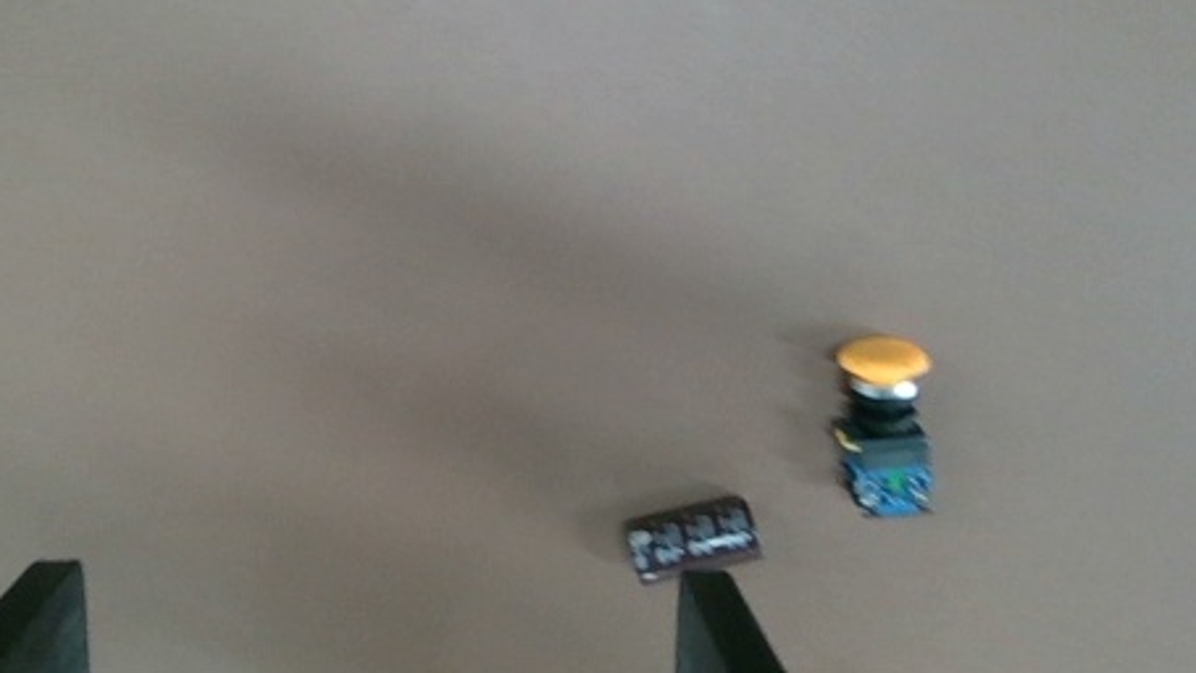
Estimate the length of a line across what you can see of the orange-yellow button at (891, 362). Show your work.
Real span ≈ 3.9 cm
Edge pixels: (839, 362), (929, 362)
Span in pixels = 929 - 839 = 90 px
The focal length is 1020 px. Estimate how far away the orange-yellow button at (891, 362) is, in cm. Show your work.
Distance from the camera = focal length × real span / span in pixels = 1020 × 3.9 / 90 = 44.2 cm
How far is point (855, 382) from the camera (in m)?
0.48
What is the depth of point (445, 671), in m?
0.54
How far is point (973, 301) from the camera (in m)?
0.49
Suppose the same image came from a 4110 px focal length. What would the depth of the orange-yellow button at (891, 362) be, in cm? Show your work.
Distance from the camera = focal length × real span / span in pixels = 4110 × 3.9 / 90 = 178.1 cm
